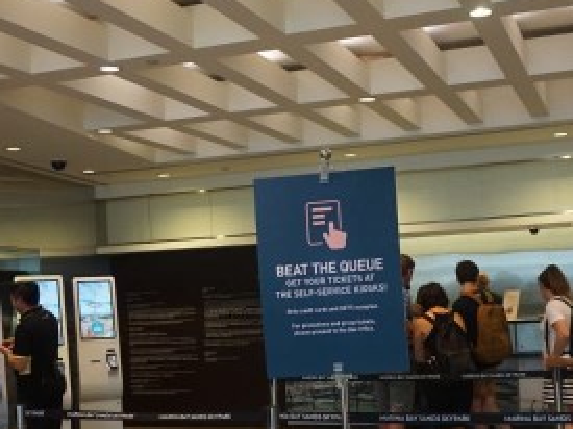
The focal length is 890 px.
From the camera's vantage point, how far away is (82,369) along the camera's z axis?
357 inches

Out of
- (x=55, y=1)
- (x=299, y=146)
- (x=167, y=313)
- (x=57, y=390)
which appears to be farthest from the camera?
(x=167, y=313)

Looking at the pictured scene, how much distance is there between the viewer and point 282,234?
3897 mm

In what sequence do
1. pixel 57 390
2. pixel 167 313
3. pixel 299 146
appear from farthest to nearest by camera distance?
pixel 167 313, pixel 299 146, pixel 57 390

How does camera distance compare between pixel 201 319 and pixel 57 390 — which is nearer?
pixel 57 390

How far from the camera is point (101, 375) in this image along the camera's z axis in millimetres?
9138

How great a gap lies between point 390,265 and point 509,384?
235 inches

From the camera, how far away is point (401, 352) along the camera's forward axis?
12.2ft

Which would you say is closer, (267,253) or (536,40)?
(267,253)

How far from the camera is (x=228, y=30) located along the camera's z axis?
5.86m

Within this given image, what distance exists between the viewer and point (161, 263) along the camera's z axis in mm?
10997

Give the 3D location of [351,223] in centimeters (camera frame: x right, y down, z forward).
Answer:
(28, 4, 381)

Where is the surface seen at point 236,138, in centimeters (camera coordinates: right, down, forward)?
(-50, -76, 910)

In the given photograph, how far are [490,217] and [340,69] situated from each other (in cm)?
338

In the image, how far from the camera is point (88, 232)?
1089 centimetres

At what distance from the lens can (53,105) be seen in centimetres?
763

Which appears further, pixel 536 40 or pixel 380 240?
pixel 536 40

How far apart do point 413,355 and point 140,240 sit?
4866mm

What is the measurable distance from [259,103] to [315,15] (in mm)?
2104

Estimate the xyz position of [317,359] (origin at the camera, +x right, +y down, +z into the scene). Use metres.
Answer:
(0.14, 0.63, 3.83)

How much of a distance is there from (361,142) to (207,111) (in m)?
2.09

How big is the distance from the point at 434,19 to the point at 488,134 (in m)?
3.62

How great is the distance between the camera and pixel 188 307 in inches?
426
